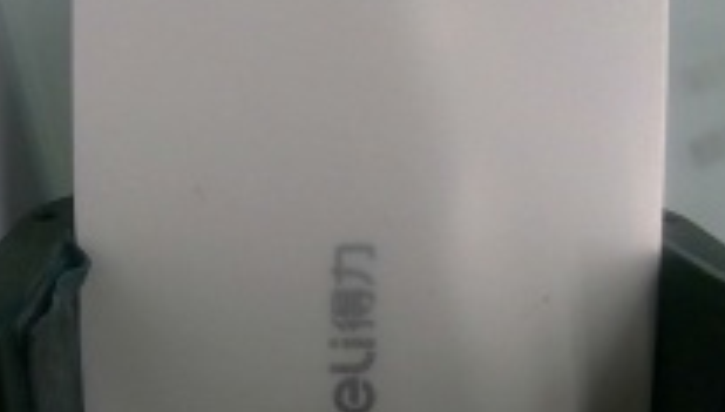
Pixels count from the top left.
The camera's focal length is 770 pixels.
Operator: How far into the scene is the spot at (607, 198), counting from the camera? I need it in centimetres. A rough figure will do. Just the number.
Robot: 9
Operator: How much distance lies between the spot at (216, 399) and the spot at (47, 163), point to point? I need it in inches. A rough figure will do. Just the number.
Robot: 2
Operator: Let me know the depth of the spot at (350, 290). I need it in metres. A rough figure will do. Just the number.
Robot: 0.08
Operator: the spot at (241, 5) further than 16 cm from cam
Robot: no
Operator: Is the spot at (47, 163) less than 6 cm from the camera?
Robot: no
